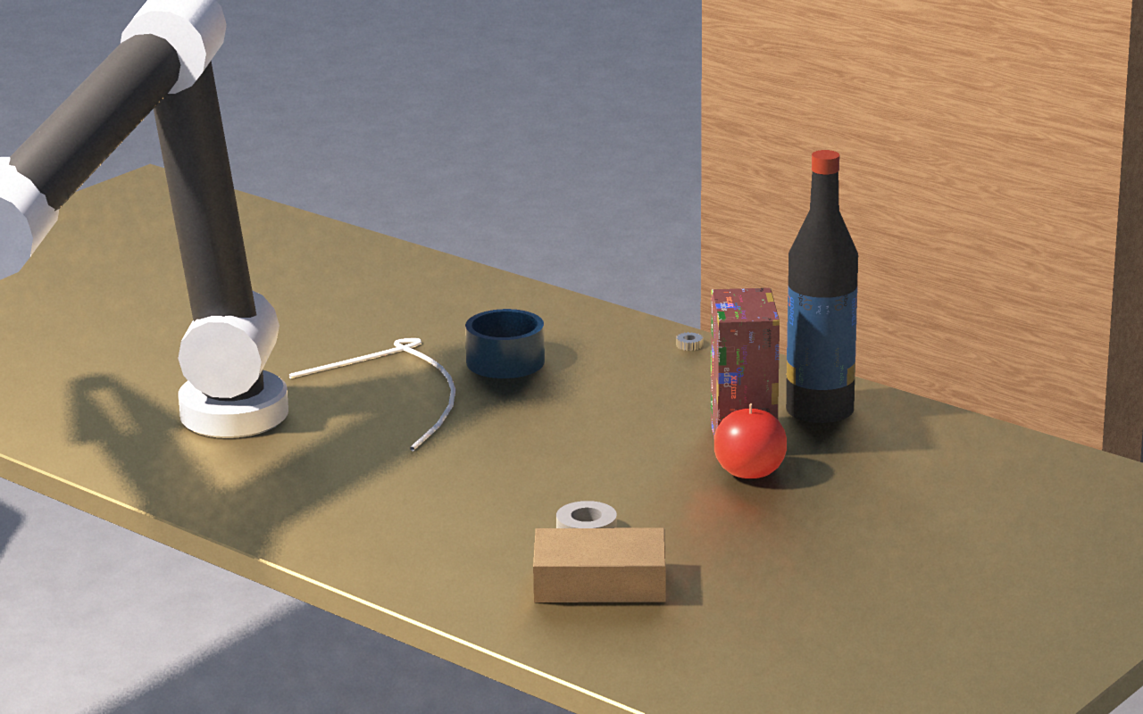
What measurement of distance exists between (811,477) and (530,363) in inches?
16.14

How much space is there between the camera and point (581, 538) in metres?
2.862

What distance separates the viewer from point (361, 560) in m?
2.914

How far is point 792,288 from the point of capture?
10.342 feet

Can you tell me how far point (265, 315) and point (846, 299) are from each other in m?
0.641

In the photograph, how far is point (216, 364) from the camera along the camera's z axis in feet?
10.341

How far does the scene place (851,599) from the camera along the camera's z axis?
9.268 ft

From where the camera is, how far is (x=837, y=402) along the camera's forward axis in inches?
125.48

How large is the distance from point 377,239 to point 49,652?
1.211m

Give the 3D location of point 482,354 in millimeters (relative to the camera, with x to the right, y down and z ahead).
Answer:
(-102, -3, 3311)

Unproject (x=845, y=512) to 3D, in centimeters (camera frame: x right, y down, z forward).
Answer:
(28.4, 16.1, 299.4)

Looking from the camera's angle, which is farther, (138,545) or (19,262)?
(138,545)

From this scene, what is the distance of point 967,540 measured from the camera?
9.627ft

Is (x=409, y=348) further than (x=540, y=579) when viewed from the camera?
Yes

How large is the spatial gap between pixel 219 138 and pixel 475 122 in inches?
149.53

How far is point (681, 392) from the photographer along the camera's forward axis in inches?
128.86

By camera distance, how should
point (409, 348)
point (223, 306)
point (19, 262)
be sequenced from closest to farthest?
point (19, 262), point (223, 306), point (409, 348)
